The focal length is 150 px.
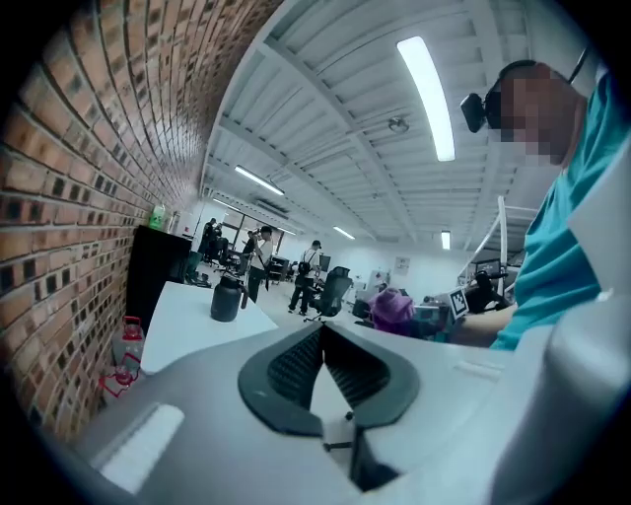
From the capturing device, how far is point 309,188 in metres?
3.52

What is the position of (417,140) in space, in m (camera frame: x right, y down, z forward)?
(1.263, -1.407, 1.437)

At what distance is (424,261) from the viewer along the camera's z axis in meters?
3.85

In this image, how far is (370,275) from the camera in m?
4.45

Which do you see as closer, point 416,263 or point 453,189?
point 453,189

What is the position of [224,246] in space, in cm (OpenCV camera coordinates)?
(-290.7, -13.7, 415.1)

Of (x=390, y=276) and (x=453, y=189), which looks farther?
(x=390, y=276)

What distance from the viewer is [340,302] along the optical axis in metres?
2.47

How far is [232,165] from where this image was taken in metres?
3.10

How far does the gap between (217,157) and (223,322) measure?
3.91 meters

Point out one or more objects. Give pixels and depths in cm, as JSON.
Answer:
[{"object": "kettle", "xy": [226, 297], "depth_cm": 61.0}]

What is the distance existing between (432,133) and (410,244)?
3811 millimetres

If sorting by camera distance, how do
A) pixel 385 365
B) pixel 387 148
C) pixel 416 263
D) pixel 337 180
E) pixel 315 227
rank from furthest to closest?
pixel 315 227, pixel 416 263, pixel 337 180, pixel 387 148, pixel 385 365

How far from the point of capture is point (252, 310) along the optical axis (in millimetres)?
856

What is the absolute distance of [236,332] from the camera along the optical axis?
1.830 ft

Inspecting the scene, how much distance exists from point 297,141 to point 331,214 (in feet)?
8.99

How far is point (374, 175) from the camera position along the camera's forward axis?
2425 millimetres

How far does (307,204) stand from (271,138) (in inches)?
95.59
